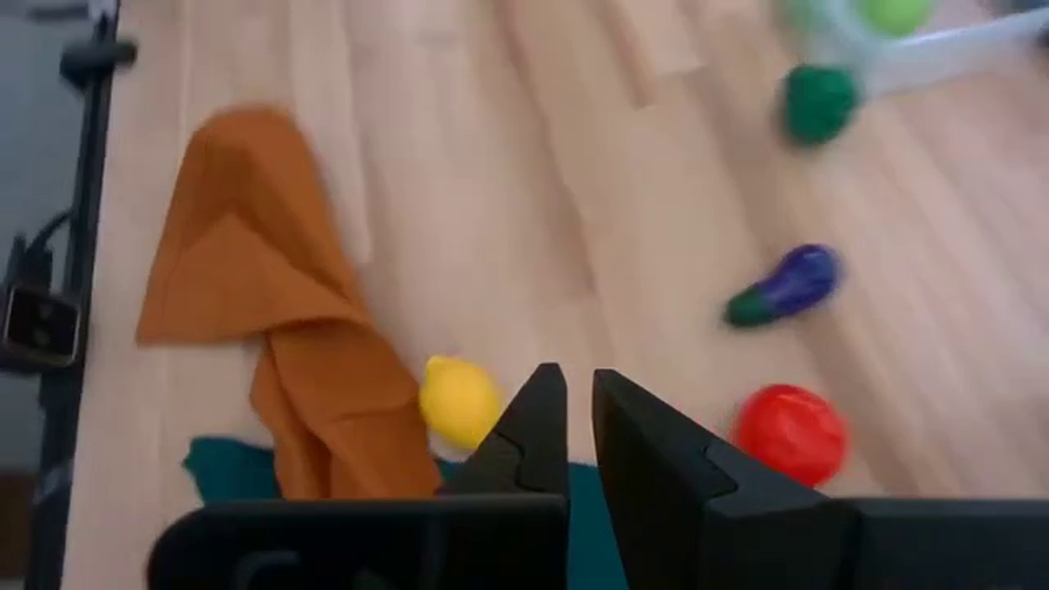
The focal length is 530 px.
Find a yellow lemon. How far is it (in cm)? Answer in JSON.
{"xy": [461, 395], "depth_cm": 28.4}
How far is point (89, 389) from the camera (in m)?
0.336
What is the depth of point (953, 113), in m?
0.388
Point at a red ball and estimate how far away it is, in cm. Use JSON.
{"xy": [792, 435], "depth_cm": 26.8}
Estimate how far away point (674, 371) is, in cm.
32.5
